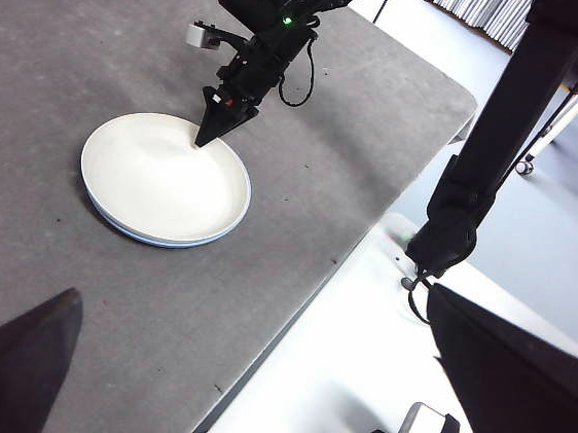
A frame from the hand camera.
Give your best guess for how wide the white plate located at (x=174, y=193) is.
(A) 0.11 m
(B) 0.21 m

(B)

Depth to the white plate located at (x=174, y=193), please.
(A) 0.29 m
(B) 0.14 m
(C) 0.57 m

(C)

